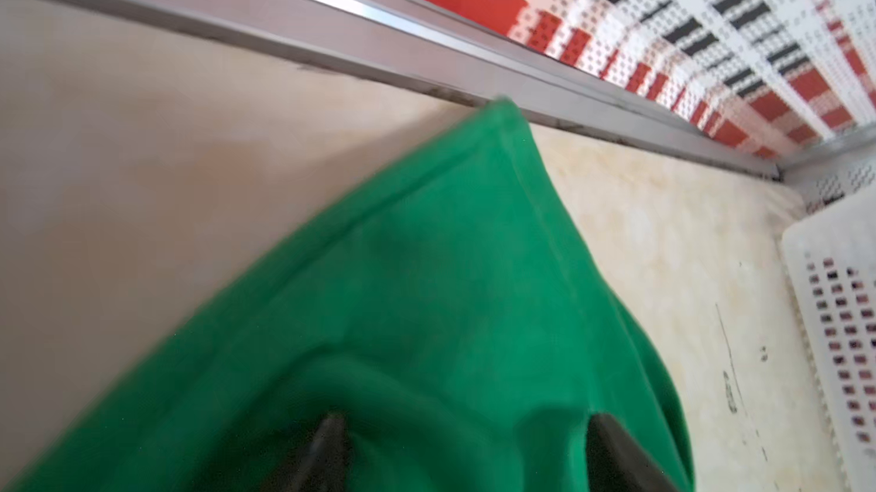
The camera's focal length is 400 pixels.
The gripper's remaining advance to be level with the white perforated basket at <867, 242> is 8.2 in.
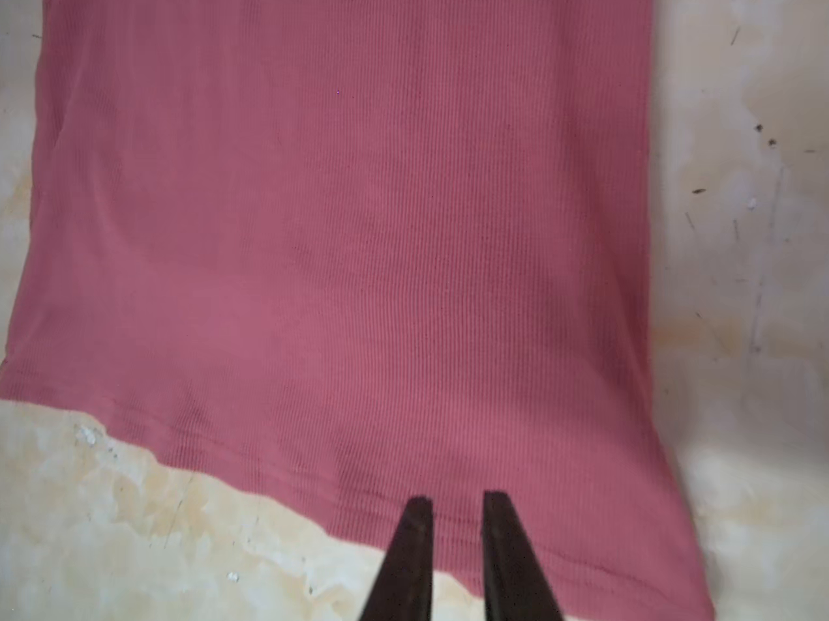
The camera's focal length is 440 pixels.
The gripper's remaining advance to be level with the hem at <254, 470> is 3.4 in.
